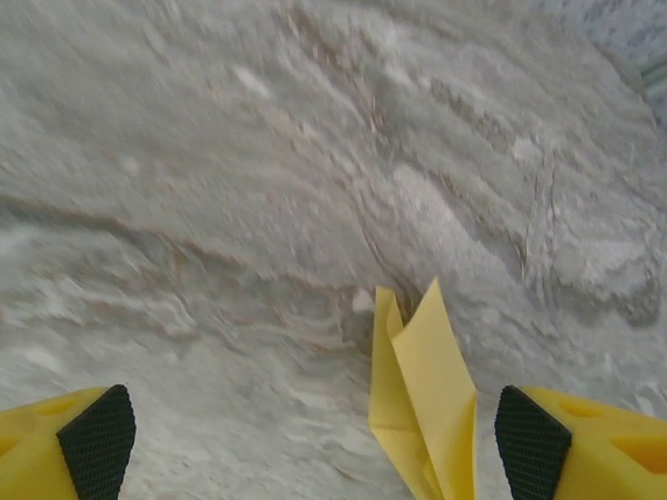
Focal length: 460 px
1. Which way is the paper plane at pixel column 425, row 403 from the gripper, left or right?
Right
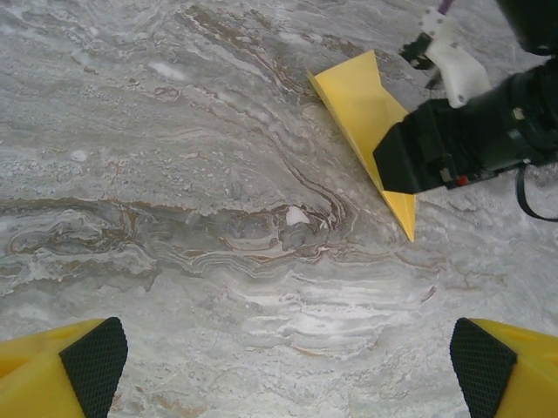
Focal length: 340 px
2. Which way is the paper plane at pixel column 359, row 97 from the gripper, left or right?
Right
